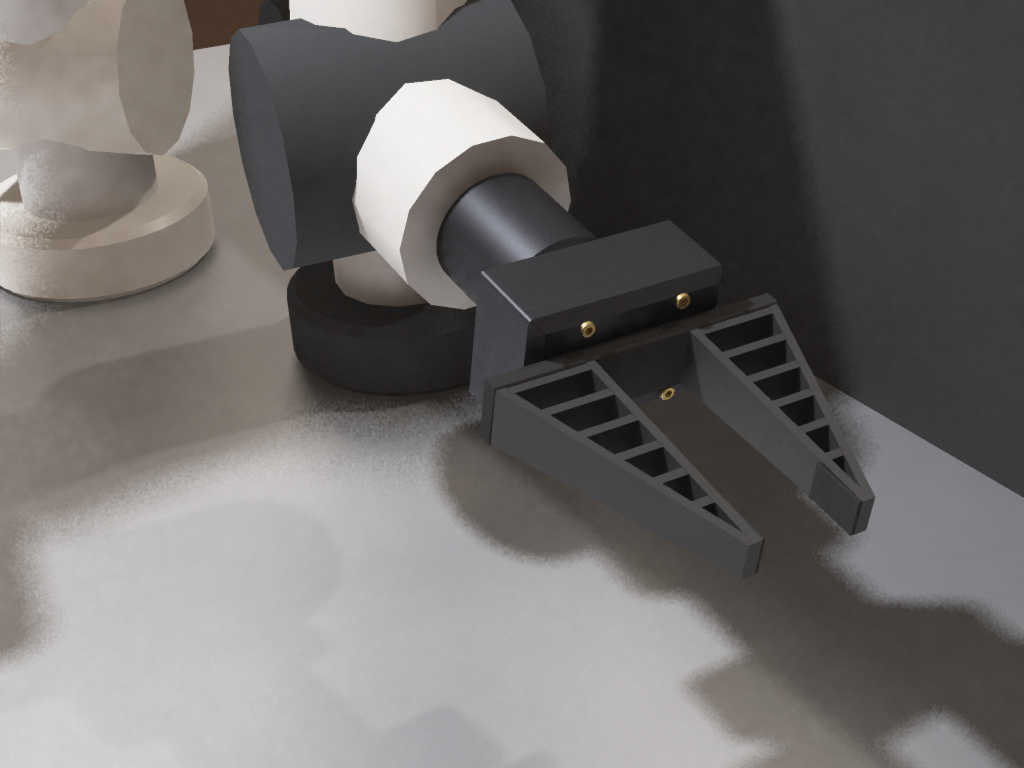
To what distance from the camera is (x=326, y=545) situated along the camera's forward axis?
0.682 meters

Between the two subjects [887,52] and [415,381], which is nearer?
[887,52]

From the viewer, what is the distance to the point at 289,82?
22.48 inches

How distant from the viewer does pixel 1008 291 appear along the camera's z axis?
25.73 inches

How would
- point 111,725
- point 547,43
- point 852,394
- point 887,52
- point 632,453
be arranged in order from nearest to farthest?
point 632,453, point 111,725, point 887,52, point 852,394, point 547,43

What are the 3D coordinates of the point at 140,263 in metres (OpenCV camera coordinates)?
(-0.186, -0.060, 0.872)

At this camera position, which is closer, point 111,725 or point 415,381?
point 111,725

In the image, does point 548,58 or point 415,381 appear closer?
point 415,381

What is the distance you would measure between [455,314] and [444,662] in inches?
7.82

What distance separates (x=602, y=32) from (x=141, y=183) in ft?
0.811

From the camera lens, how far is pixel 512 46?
23.35 inches

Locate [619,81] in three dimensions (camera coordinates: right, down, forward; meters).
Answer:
(0.051, -0.144, 0.829)

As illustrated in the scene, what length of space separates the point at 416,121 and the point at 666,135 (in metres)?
0.265

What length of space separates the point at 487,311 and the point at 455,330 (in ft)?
0.817

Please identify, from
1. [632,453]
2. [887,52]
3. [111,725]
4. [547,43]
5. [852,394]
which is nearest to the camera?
[632,453]

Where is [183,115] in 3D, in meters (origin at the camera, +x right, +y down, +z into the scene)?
(-0.168, -0.138, 0.894)

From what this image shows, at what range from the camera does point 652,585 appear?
25.50 inches

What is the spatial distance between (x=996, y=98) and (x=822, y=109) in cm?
9.6

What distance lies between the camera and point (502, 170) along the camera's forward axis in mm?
565

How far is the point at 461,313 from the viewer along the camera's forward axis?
0.768 meters

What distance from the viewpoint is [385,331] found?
760 mm

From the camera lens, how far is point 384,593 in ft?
2.142

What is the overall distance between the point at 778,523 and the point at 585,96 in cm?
27.5
